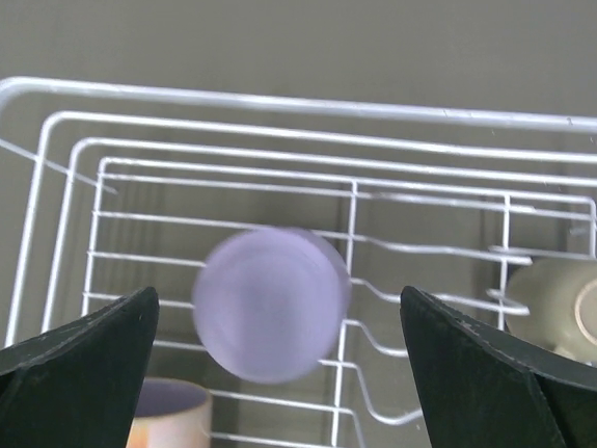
Q: Suppose I flip the picture like a mirror. Where does the lilac tumbler at (271, 294) land relative to the beige-olive handled mug at (571, 296): left or right?
A: Right.
Q: If this photo were printed on thin paper and held up to a light, would the beige-olive handled mug at (571, 296) look to the right or left of the lilac tumbler at (271, 294) when seen from the front?
A: Right.
